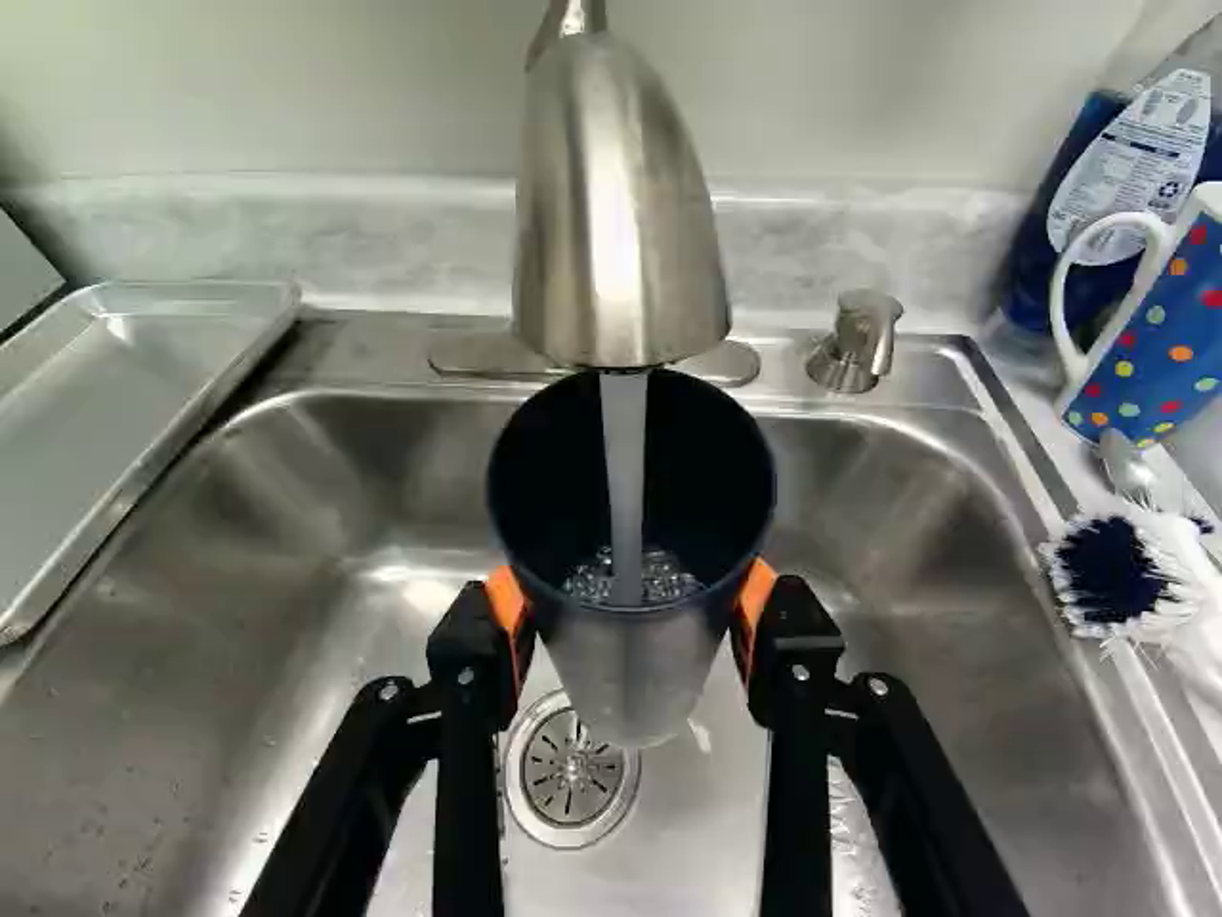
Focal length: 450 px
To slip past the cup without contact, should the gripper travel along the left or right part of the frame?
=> left
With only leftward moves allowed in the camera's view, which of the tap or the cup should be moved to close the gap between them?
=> the cup
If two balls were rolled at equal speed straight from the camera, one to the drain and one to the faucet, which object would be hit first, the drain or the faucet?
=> the faucet
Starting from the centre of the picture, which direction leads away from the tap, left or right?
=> left
